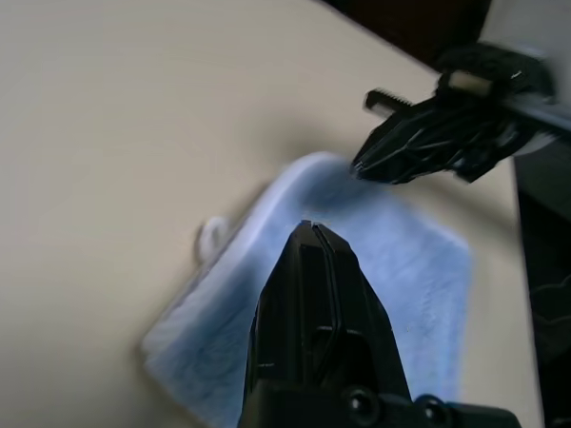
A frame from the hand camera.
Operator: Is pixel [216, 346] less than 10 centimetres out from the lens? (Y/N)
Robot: N
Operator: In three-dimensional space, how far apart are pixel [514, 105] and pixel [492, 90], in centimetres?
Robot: 1.5 centimetres
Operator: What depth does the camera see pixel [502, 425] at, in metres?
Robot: 0.061 metres
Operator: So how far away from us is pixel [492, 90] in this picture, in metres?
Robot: 0.208 metres
